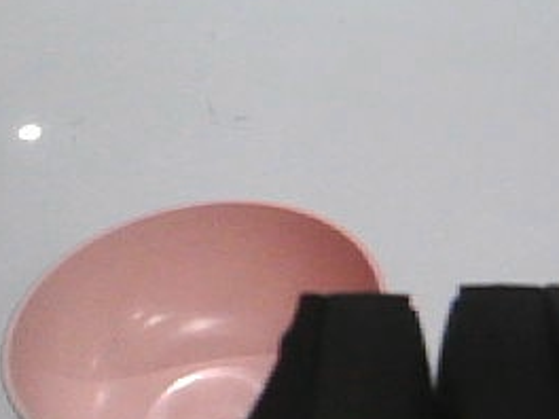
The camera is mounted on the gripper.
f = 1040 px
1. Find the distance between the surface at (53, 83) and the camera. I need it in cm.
64.7
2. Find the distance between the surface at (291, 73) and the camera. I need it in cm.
64.1
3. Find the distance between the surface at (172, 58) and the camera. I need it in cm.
66.5
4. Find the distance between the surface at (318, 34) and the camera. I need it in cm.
68.0
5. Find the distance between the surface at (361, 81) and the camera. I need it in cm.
62.5
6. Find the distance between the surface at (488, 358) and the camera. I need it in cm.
10.8
